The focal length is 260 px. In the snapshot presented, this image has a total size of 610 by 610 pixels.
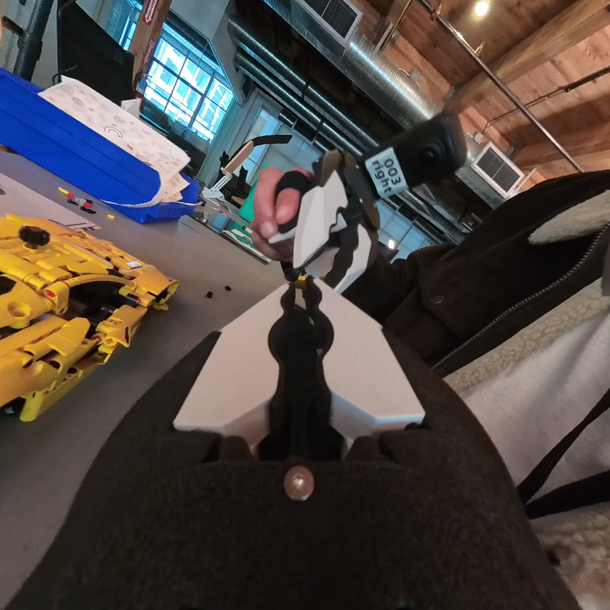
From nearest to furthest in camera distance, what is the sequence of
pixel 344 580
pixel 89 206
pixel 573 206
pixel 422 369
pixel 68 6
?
1. pixel 344 580
2. pixel 422 369
3. pixel 573 206
4. pixel 89 206
5. pixel 68 6

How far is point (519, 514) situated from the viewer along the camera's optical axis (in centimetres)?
4.9

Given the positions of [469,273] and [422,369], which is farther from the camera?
[469,273]

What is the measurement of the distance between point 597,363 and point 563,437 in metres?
0.061

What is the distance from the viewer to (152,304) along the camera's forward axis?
283 millimetres

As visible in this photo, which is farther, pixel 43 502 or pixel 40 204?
pixel 40 204

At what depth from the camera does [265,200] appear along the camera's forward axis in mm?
210

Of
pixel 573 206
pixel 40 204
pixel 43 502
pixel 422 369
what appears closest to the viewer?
pixel 422 369

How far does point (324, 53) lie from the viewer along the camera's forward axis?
3.034 m

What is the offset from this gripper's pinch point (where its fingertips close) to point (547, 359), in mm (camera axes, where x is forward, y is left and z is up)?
(62, -203, -60)

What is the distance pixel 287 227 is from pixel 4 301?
0.156m

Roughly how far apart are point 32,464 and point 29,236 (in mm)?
125

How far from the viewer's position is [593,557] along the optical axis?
0.104m

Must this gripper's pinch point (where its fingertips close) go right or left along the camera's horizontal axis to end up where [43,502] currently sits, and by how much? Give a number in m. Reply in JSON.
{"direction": "left", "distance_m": 0.123}

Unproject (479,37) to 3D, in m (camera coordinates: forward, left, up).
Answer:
(2.697, -1.840, 2.821)

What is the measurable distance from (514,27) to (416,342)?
391.3 cm

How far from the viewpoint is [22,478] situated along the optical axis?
0.123 metres

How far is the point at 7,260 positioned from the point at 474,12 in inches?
163.33

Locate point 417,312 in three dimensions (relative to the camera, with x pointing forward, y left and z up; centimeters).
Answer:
(33.0, -14.5, -1.0)

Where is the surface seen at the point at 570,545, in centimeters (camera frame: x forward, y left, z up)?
(11.1, -11.5, -10.5)

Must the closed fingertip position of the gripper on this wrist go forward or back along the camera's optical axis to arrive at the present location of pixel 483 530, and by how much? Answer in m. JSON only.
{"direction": "back", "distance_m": 0.109}

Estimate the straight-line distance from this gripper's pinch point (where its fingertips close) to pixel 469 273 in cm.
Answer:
25.3

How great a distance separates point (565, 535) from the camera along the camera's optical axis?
4.54 inches

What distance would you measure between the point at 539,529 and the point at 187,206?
70.9 cm

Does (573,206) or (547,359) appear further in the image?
(573,206)

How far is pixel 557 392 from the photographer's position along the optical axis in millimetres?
201

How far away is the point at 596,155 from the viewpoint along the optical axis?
266.4 cm
